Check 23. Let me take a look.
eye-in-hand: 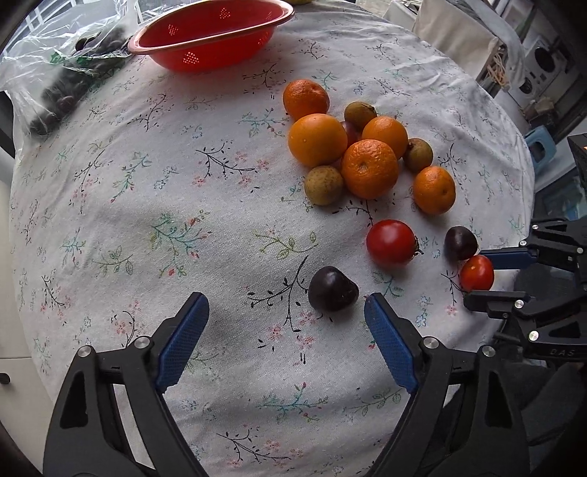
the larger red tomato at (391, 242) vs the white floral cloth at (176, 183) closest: The larger red tomato.
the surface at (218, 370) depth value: 118 mm.
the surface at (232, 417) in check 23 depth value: 108 mm.
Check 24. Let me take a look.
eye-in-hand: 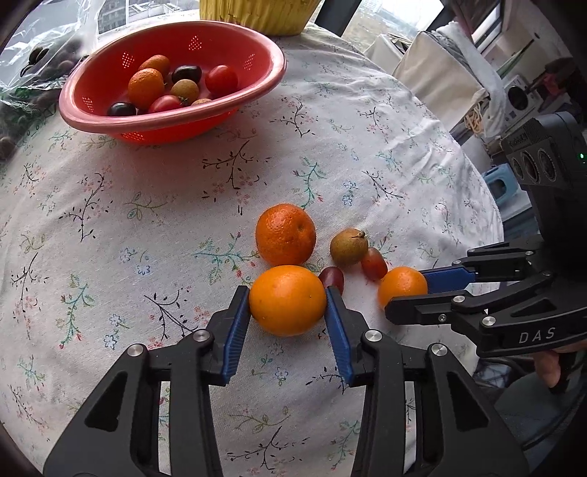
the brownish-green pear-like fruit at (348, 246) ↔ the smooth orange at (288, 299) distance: 64 mm.
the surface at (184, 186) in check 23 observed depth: 149 mm.
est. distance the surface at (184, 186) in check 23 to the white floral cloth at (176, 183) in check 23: 8 mm.
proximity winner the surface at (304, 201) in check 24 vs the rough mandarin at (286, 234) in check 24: The rough mandarin at (286, 234) in check 24.
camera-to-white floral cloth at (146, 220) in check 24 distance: 131 mm.
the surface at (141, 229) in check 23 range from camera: 136 mm.
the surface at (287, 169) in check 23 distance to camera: 159 mm.
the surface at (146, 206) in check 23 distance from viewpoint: 141 mm.
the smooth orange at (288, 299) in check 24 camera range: 99 mm.
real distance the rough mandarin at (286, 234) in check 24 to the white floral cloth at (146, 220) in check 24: 94 mm.
